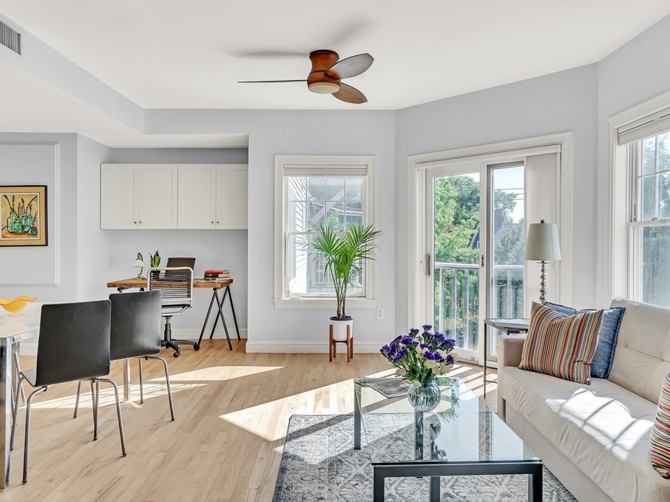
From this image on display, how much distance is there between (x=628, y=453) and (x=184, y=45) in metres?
3.58

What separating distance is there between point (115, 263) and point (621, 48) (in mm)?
5721

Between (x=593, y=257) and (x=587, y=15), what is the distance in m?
1.82

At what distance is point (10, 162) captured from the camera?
5.18 metres

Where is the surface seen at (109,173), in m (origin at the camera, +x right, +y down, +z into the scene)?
(-2.67, -0.92, 5.71)

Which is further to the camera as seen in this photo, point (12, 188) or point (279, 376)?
point (12, 188)

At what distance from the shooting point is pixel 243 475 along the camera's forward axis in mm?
2499

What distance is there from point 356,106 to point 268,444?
3.53 metres

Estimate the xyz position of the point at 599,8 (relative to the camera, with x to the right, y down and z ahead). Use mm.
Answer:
(1632, -1499, 2883)

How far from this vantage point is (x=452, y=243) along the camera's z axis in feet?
15.7

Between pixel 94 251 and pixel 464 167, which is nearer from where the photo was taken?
pixel 464 167

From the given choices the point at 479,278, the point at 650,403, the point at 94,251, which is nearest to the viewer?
the point at 650,403

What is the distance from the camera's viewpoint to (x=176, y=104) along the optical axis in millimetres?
5041

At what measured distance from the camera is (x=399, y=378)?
2.58 m

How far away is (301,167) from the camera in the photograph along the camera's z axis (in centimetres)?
519

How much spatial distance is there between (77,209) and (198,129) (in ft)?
5.09

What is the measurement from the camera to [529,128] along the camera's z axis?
13.7 ft

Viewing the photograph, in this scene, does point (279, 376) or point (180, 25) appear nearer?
point (180, 25)

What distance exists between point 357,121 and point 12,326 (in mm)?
3704

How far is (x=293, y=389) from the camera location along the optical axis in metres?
3.93

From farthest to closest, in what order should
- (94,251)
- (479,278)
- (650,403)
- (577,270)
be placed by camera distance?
(94,251) → (479,278) → (577,270) → (650,403)

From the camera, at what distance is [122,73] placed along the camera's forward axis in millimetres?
4108

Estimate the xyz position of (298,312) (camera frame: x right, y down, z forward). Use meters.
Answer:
(-0.40, 0.67, 5.22)
